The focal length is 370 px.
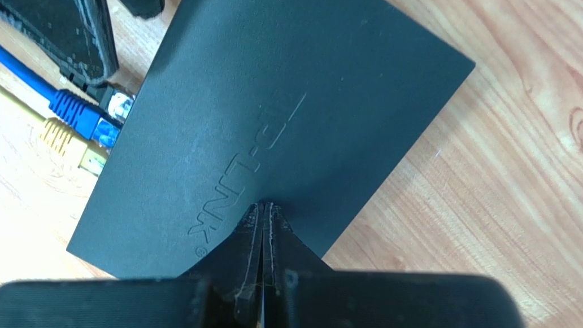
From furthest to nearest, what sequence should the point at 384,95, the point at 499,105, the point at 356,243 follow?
the point at 356,243, the point at 499,105, the point at 384,95

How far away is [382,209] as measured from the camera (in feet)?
0.582

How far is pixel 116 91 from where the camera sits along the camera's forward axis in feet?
0.480

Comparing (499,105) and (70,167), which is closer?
(499,105)

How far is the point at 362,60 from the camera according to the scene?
13.2 cm

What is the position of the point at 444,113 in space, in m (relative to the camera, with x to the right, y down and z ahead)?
(0.066, -0.022, 0.163)

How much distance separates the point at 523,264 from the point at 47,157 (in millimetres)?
247

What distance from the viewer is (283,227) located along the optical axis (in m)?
0.118

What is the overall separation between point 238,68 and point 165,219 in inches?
2.80

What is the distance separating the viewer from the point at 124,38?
0.165 meters

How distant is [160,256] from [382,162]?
10.3 centimetres

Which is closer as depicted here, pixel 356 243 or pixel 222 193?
pixel 222 193

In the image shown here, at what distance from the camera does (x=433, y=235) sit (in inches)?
7.04

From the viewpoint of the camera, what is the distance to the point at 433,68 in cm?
13.1

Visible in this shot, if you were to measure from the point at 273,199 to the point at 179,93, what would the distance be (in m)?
0.056

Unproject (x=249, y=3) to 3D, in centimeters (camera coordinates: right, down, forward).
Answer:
(-1.4, -5.5, 12.5)

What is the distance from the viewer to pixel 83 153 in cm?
15.3

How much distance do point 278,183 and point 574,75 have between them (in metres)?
0.126

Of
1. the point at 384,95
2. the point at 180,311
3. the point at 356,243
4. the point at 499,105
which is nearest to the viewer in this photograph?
the point at 180,311

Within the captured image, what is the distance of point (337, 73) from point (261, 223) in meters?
0.060

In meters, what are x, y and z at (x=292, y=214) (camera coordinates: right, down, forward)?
(0.000, 0.021, 0.151)

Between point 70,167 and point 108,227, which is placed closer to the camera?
point 108,227

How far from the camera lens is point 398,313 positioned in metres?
0.032
